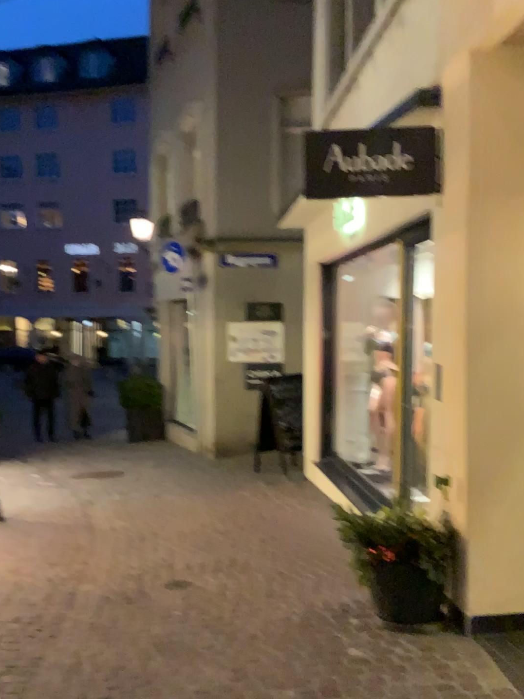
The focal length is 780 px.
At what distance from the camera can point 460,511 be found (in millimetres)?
3917

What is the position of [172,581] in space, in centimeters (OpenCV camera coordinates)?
(-56, 146, 485)

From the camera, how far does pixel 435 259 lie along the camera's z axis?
13.7ft

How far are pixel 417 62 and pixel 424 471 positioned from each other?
2.35 meters

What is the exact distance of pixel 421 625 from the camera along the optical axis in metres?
3.99

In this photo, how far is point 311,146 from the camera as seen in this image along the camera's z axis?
4402mm

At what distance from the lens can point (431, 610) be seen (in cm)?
401

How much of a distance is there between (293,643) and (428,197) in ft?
8.44

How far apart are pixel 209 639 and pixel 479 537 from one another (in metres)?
1.45

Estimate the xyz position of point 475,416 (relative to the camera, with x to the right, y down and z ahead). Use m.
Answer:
(1.06, 0.33, 3.90)

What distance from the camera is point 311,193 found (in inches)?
178

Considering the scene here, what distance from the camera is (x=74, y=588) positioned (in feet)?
15.4

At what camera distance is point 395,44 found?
15.8ft

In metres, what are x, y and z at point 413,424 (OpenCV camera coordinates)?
(0.93, 0.46, 4.80)

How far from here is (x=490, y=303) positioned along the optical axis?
12.8ft
